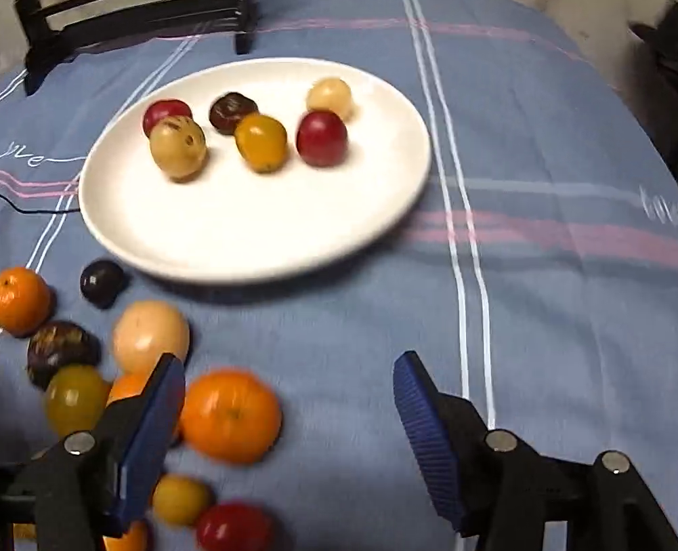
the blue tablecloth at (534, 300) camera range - 22.6 centimeters
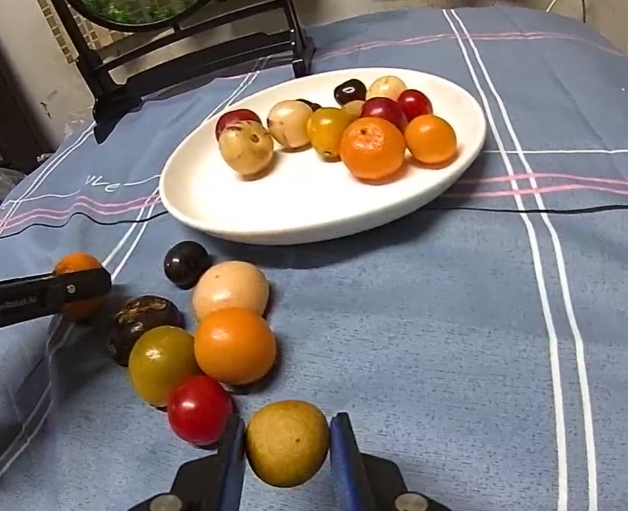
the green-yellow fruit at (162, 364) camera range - 18.8 centimeters
